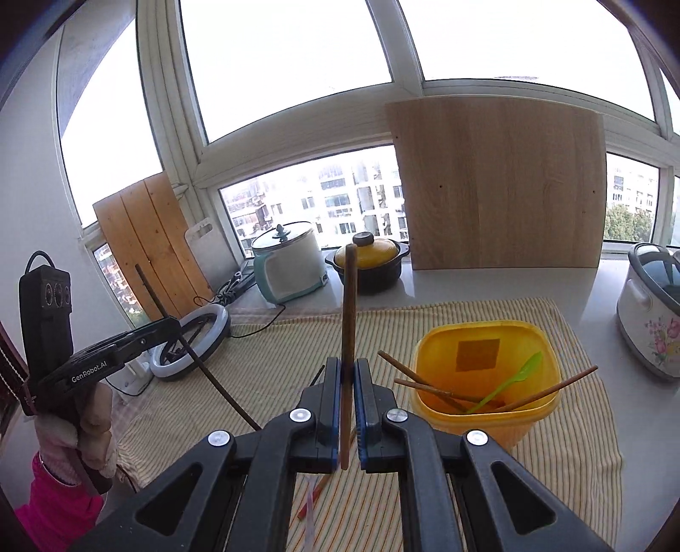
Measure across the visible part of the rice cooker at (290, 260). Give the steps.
Actual size ≈ 17.1 cm
Opposite edges: (254, 272), (320, 251)
Size in pixels = √((320 - 254)² + (272 - 251)²) = 69 px
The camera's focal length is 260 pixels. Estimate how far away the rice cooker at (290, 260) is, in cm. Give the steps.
Distance from the camera = focal length · actual size / size in pixels = 260 · 17.1 / 69 = 64.4 cm
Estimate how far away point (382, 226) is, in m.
0.724
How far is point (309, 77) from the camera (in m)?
0.490
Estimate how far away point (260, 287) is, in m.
0.595
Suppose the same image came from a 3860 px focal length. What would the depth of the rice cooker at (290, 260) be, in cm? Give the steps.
Distance from the camera = focal length · actual size / size in pixels = 3860 · 17.1 / 69 = 956.6 cm
